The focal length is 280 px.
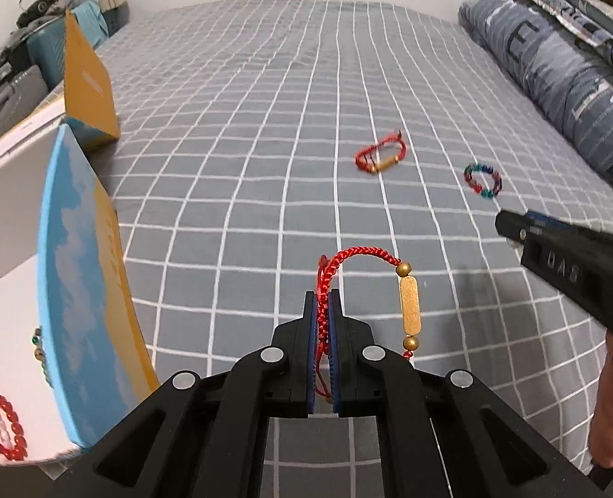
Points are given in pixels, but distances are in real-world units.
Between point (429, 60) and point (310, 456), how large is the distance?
840 millimetres

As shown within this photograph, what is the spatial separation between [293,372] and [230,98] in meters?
0.442

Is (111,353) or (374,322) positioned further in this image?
(374,322)

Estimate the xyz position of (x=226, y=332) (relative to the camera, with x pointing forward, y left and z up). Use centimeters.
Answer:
(20.0, 6.1, -6.3)

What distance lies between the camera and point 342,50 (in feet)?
1.830

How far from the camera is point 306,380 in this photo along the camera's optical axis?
0.229ft

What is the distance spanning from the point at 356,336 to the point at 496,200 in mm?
304

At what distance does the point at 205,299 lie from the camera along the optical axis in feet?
0.698

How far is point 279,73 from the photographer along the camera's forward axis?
0.461 meters

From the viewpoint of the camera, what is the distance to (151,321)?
20.2cm

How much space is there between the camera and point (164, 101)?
401 mm

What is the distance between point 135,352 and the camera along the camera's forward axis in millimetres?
167

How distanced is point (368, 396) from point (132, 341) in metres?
0.183

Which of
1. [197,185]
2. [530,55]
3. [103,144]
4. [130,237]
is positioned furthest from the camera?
[530,55]

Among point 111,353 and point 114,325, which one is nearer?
point 111,353

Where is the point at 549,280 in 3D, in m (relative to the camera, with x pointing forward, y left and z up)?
(0.087, -0.103, -0.015)

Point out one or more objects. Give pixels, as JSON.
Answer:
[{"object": "red braided cord bracelet", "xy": [359, 254]}]

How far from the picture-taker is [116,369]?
125mm
